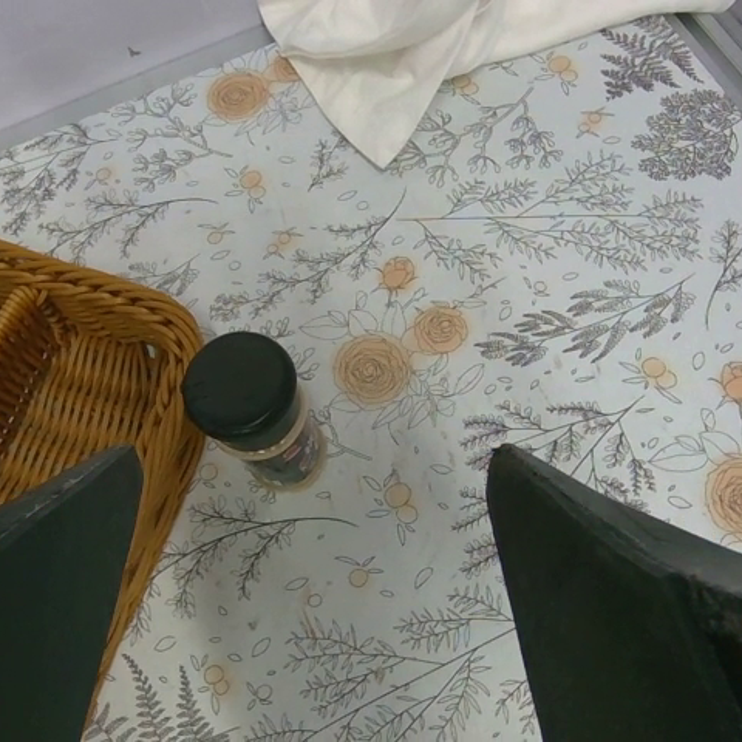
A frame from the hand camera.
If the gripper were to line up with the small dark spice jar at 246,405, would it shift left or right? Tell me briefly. Going by the photo, left.
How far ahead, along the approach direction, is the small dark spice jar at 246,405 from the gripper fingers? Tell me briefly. About 6.0 centimeters along the axis.
